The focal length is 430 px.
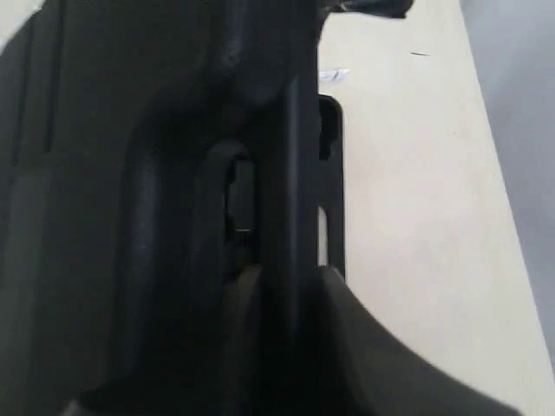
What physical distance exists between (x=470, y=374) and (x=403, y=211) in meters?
0.163

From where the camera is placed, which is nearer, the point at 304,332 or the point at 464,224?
the point at 304,332

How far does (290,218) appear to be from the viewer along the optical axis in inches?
3.95

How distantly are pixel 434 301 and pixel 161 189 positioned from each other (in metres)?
0.347

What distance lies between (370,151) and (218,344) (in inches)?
13.01

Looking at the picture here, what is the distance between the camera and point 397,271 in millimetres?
380

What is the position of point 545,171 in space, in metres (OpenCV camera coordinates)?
(0.443, -0.032, 0.710)

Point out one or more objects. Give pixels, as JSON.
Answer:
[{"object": "toolbox", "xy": [131, 172]}]

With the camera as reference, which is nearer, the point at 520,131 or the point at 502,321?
the point at 502,321

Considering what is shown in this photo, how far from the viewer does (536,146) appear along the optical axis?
0.719 meters

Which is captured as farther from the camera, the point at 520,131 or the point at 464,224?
the point at 520,131

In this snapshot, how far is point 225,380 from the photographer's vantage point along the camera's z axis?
63mm

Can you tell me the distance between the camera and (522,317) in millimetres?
431

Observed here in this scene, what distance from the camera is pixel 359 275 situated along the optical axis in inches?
14.36

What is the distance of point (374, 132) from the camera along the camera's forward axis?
1.278 ft

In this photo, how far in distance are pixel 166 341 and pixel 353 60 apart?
0.337 metres

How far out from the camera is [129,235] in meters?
0.103

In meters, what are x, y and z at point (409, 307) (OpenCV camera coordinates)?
(0.118, 0.103, 0.381)
